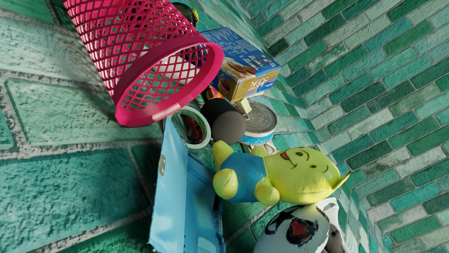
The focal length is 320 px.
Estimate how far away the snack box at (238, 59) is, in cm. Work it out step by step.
Endpoints: (200, 32), (273, 84)
Actual size ≈ 22.4 cm
Apparent size = √((273 - 200)² + (84 - 32)²) = 90 px
Depth = focal length × actual size / apparent size = 320 × 22.4 / 90 = 79.6 cm
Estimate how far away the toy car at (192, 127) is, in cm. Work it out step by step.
Endpoints: (189, 116), (195, 144)
Actual size ≈ 5.8 cm
Apparent size = √((195 - 189)² + (144 - 116)²) = 29 px
Depth = focal length × actual size / apparent size = 320 × 5.8 / 29 = 64.0 cm
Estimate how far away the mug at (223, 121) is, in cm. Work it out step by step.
Endpoints: (214, 98), (235, 143)
Actual size ≈ 10.8 cm
Apparent size = √((235 - 214)² + (143 - 98)²) = 50 px
Depth = focal length × actual size / apparent size = 320 × 10.8 / 50 = 69.1 cm
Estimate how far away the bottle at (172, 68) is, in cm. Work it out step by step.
Endpoints: (157, 63), (191, 80)
Actual size ≈ 8.2 cm
Apparent size = √((191 - 157)² + (80 - 63)²) = 38 px
Depth = focal length × actual size / apparent size = 320 × 8.2 / 38 = 69.1 cm
